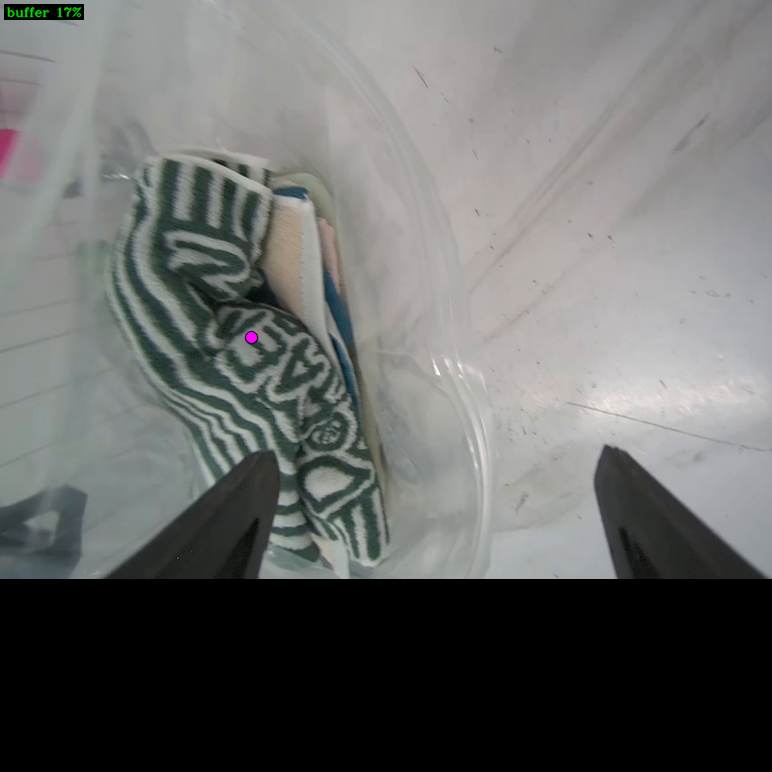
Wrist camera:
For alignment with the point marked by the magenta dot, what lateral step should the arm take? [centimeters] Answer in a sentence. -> The TCP must translate sideways to align with the point marked by the magenta dot, by 12.2 cm to the left.
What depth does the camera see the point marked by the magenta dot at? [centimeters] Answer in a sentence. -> In camera coordinates, the point marked by the magenta dot has a depth of 22.7 cm.
